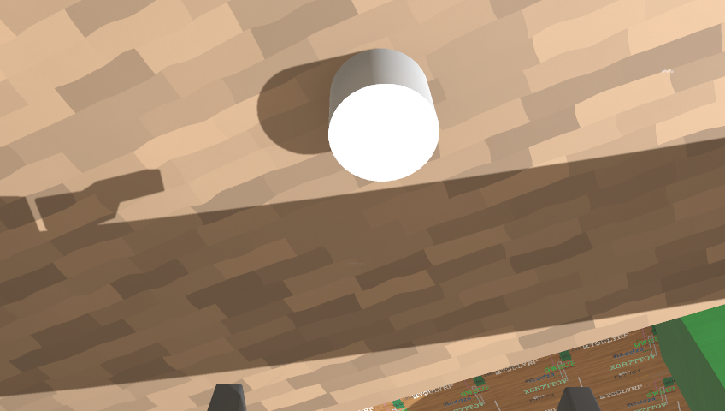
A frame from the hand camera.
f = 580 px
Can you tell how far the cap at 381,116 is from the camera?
Around 18.2cm.

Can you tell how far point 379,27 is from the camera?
Around 19.5cm.

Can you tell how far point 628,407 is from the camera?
Around 162.4cm.

